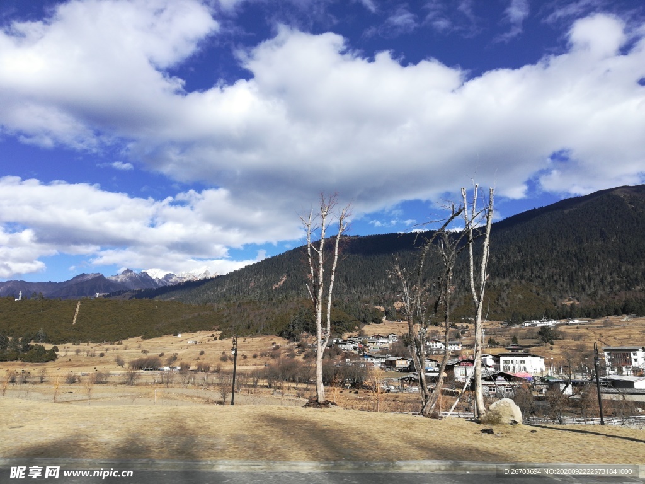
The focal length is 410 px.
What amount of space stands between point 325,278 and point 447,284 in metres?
8.87

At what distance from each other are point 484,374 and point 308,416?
2382 inches

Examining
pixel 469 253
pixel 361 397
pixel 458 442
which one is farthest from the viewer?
pixel 361 397

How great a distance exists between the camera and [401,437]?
12.0 meters

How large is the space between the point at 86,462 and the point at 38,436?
3.79 metres

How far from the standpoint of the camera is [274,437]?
11.2 m

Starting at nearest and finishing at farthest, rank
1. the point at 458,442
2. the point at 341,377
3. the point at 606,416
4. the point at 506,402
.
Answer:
1. the point at 458,442
2. the point at 506,402
3. the point at 606,416
4. the point at 341,377

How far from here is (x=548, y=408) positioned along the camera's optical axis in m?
43.8

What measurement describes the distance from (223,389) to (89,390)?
1263 centimetres

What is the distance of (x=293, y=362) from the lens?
77.0 metres

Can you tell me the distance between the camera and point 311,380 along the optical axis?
71250 millimetres

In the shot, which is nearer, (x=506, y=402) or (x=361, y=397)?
(x=506, y=402)

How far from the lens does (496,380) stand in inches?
2638

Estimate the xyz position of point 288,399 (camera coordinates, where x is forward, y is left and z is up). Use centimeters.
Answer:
(4775, 390, -1821)

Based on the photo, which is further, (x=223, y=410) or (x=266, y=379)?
(x=266, y=379)

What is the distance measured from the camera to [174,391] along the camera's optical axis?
53844 millimetres

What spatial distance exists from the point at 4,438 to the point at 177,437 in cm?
443

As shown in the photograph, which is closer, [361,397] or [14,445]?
[14,445]

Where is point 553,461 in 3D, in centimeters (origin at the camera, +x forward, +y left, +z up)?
(968, -544, -516)

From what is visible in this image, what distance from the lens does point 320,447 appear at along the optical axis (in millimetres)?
10242

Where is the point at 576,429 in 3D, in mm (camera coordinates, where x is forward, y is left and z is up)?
(15484, -9550, -7041)

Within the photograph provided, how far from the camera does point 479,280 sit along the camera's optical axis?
1856cm

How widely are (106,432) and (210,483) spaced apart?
581cm
